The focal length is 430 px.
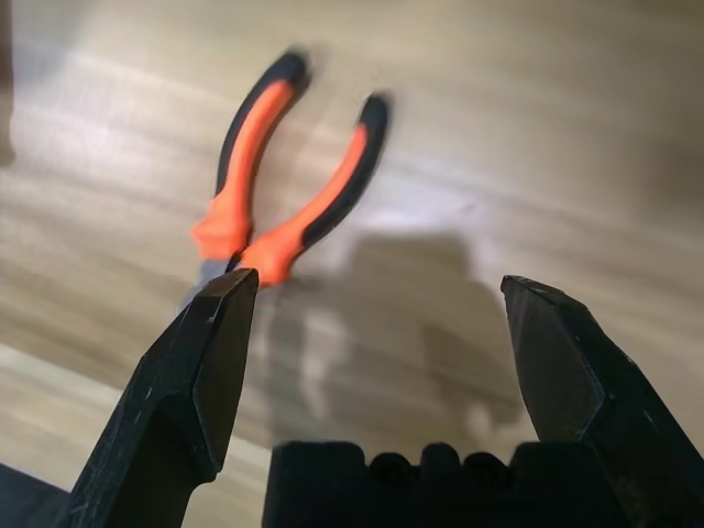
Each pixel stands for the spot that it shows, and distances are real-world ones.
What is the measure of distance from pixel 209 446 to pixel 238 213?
0.114 meters

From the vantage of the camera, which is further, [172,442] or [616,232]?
[616,232]

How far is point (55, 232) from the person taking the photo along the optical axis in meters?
0.200

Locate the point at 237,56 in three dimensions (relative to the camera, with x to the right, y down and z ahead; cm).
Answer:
(-4.8, -9.1, 19.0)

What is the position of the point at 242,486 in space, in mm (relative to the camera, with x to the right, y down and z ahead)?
(-44, 95, 186)

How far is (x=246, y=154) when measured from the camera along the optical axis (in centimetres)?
18.1

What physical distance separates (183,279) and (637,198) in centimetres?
18.7

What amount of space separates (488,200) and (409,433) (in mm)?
99

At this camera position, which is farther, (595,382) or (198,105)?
(198,105)

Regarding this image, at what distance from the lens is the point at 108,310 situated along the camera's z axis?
196mm

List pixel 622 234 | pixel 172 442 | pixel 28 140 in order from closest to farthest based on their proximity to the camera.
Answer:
pixel 172 442 → pixel 622 234 → pixel 28 140

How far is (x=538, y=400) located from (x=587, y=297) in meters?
0.081

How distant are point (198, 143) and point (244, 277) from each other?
0.100 meters

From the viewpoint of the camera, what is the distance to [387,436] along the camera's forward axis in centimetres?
17.7

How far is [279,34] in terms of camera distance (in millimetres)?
187

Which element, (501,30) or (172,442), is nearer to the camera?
(172,442)

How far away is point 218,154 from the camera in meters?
0.190

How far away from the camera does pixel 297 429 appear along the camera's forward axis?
0.183 meters

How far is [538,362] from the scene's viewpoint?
0.106 m

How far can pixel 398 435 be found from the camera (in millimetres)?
176

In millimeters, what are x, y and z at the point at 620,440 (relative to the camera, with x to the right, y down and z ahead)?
(49, 32, 78)

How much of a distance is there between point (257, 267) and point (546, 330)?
116 mm

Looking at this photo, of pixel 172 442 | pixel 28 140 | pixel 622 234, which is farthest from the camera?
pixel 28 140
